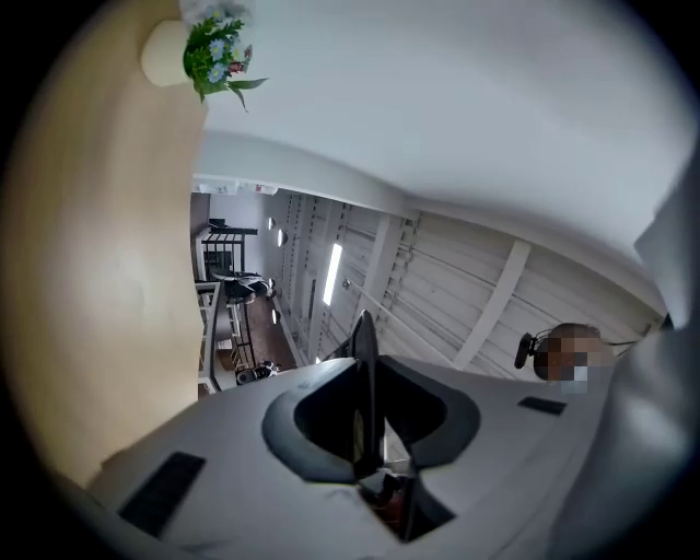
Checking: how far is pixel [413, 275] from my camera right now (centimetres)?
Depth: 232.5 centimetres.

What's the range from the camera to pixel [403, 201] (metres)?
Close to 1.797 metres.

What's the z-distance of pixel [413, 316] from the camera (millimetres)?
2356 millimetres, roughly.

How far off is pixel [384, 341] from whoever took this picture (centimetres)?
287.7 centimetres.

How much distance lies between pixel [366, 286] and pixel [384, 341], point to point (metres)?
~1.137 metres

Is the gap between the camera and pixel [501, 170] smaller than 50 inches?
yes

